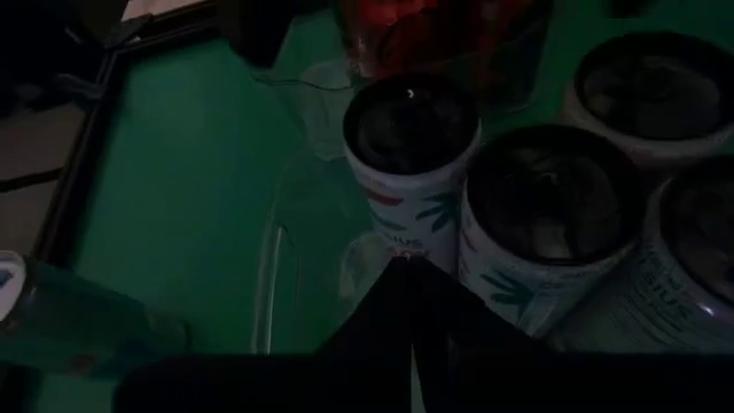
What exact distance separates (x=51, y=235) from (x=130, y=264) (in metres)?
0.101

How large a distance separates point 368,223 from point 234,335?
0.453 feet

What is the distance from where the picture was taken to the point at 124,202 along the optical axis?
15.04 inches

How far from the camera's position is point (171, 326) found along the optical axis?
0.281 m

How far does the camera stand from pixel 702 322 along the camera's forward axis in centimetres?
10.6

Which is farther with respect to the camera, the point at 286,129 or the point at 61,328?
the point at 286,129

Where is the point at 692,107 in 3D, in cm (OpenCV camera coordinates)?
(11.5, -3.7, 13.1)

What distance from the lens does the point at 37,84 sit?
6.391ft

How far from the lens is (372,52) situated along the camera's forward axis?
12.01 inches

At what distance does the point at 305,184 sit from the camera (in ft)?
1.140

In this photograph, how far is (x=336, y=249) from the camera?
30.7cm

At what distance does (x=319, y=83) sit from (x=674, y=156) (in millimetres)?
353

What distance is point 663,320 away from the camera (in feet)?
0.392

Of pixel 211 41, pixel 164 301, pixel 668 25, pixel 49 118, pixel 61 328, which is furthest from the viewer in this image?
pixel 49 118

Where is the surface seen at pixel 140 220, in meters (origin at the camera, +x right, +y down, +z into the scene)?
(-0.227, 0.011, 0.365)

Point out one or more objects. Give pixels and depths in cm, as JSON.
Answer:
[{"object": "cans", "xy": [412, 119], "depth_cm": 15.3}]

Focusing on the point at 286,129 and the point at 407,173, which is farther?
the point at 286,129

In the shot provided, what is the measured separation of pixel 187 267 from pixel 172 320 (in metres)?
0.054
